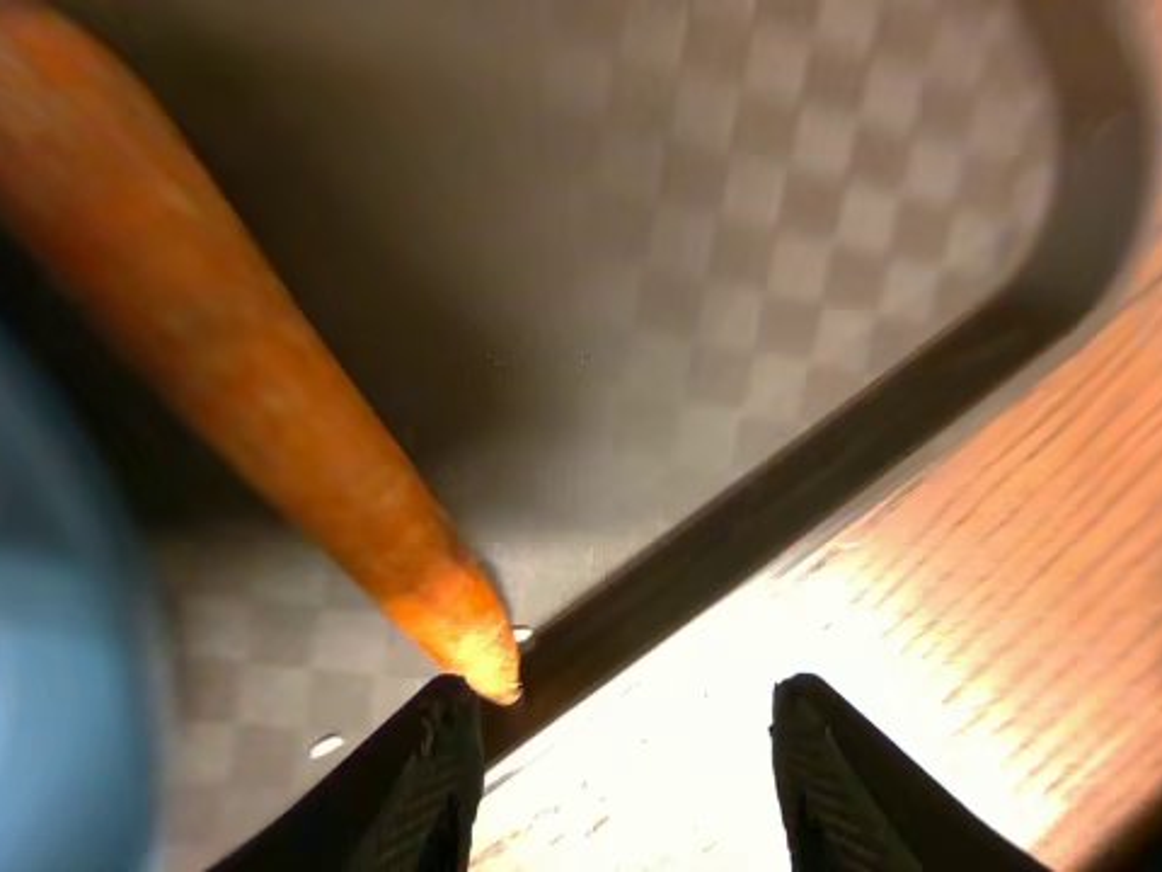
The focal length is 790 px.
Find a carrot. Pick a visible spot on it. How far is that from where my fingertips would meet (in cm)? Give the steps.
Where the fingertips would meet: at (610, 716), depth ~ 9.5 cm
Carrot: at (61, 134), depth ~ 10.8 cm
Ahead = object depth - fingertip depth = 10.8 - 9.5 = 1.3 cm
Right of the fingertips ~ -7.6 cm
Down from the fingertips ~ -7.6 cm
Distance = sqrt(ahead**2 + right**2 + down**2) = sqrt(1.3**2 + (-7.6)**2 + (-7.6)**2) = 10.8 cm
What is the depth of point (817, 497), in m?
0.159
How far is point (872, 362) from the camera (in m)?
0.163
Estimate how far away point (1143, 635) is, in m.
0.186
